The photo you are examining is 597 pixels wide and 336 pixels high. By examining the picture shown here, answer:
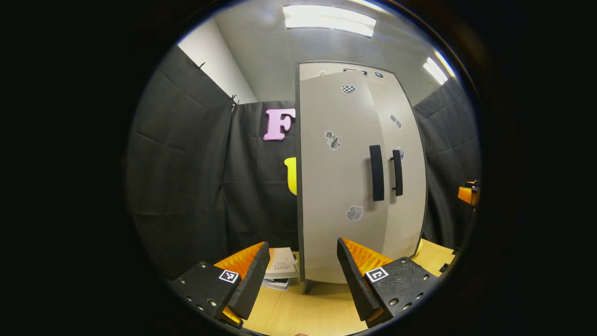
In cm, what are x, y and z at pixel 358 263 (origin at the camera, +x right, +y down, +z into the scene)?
(5.1, 9.1, 9.2)

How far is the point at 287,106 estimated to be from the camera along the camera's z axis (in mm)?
1287

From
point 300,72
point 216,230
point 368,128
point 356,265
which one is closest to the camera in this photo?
point 356,265

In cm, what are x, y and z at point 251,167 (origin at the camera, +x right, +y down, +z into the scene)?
(-38.7, -1.1, 119.7)

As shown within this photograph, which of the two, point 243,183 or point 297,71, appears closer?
point 297,71

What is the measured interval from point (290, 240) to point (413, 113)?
4.258ft

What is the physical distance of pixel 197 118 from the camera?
0.92 m

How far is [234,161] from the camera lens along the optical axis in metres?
1.20

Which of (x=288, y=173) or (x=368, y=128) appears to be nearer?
(x=368, y=128)

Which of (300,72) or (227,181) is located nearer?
(300,72)

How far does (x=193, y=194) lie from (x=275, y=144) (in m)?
0.82

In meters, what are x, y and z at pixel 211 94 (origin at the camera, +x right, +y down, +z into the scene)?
(-0.794, -0.768, 1.033)

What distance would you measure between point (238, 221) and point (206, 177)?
1.635 feet

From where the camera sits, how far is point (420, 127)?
436 millimetres

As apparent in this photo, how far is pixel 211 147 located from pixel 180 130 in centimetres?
34.6

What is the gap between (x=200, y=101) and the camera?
921 millimetres

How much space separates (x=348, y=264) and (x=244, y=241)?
1314 mm

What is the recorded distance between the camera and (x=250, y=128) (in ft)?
4.09

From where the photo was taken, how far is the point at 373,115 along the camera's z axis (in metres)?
0.37

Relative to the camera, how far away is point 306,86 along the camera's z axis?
1.607ft

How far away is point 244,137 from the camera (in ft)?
4.04

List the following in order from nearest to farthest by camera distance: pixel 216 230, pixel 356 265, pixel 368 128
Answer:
pixel 356 265 → pixel 368 128 → pixel 216 230

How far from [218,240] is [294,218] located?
2.368 ft
